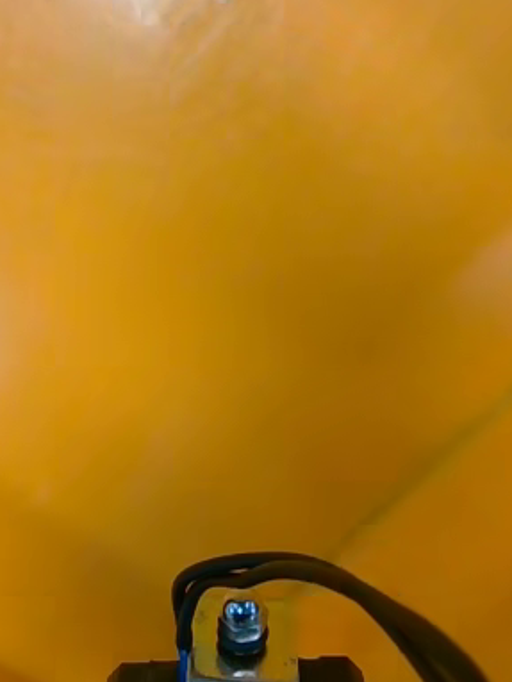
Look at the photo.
The depth of the point at (323, 175) is 149mm.
The camera is separated from the point at (79, 325) by 158mm.
The Euclidean distance from the point at (123, 550) to the point at (323, 175) measures 109mm.
The point at (507, 125) lies at roughly 148mm from the camera.
Out of the point at (123, 550) and the point at (77, 186), the one further from the camera is the point at (123, 550).
In this image, the depth of the point at (254, 166) is roughly 147mm.
The camera is separated from the point at (93, 86) by 138mm.
